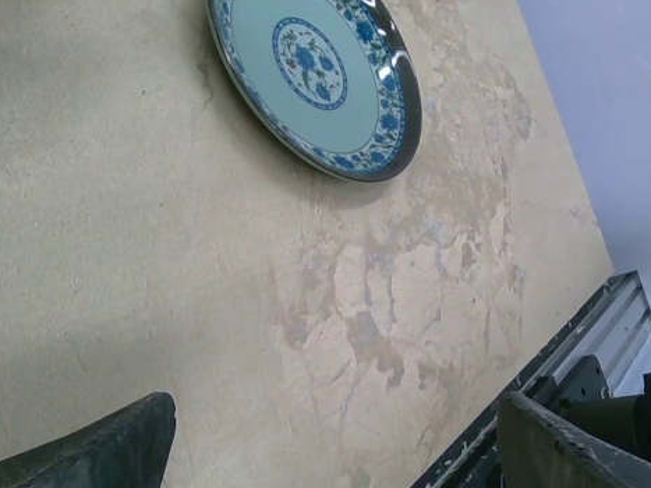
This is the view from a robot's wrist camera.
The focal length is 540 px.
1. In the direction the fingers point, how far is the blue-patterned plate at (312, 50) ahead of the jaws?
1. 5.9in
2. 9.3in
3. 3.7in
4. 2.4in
2
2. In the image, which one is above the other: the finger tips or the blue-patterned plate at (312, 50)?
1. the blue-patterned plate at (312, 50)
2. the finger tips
1
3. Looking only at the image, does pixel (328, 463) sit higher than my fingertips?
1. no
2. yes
1
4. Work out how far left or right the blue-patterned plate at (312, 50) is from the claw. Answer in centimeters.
Left by 2.0cm
